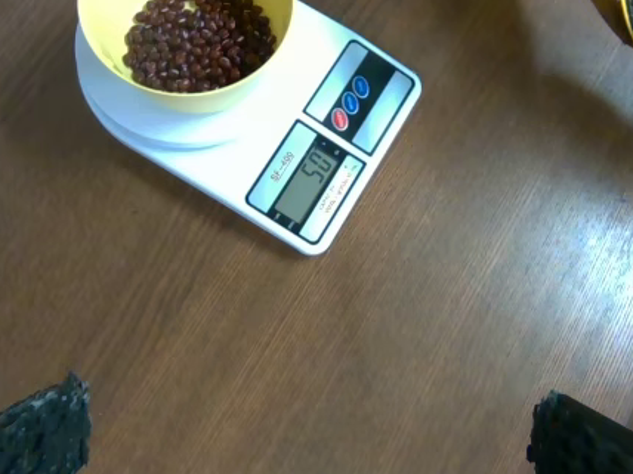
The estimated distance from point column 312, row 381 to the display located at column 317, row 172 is 13.8 cm.
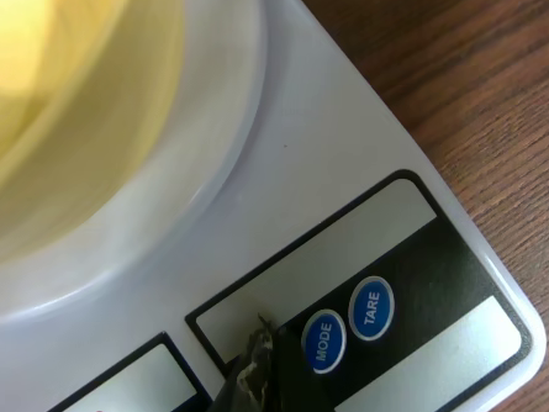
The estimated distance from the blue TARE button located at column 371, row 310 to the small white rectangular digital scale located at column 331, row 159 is 3.9 cm.
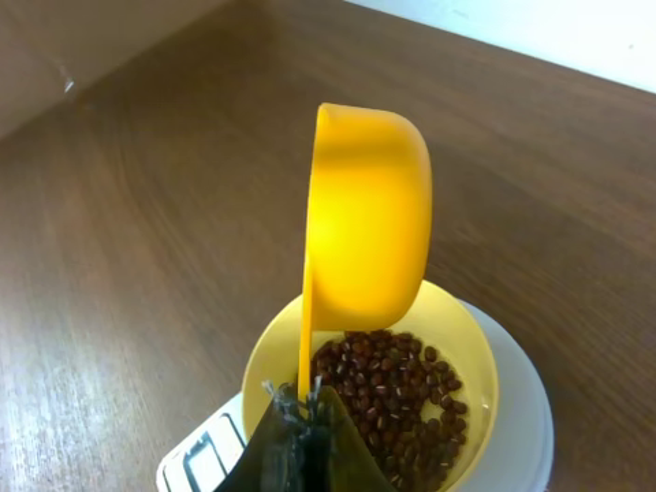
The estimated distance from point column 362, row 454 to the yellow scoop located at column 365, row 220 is 5.4 cm.
